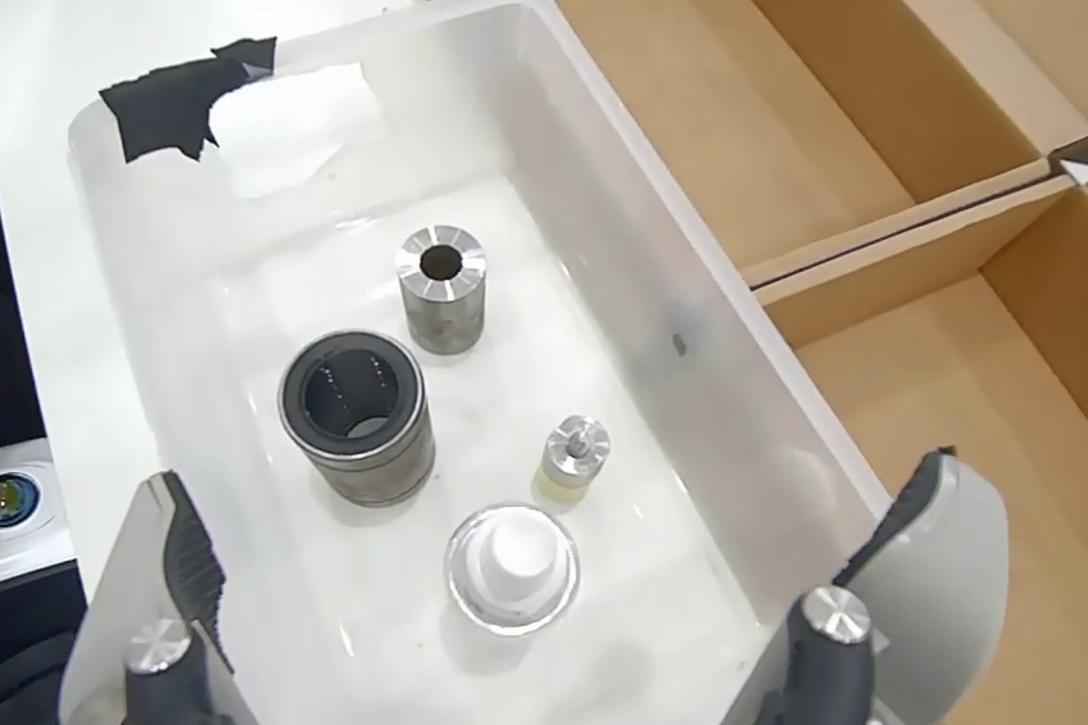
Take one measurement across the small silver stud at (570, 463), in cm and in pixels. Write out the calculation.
Real size ≈ 2.4 cm
Edges: (542, 447), (596, 477)
Size in the image = √((596 - 542)² + (477 - 447)²) = 62 px
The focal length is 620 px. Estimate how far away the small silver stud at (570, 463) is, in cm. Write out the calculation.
Depth = focal length · real size / size in the image = 620 · 2.4 / 62 = 24.0 cm
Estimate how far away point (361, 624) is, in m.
0.26
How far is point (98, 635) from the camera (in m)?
0.09
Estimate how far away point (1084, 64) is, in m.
0.39
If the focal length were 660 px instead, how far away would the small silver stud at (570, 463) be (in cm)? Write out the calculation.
Depth = focal length · real size / size in the image = 660 · 2.4 / 62 = 25.5 cm
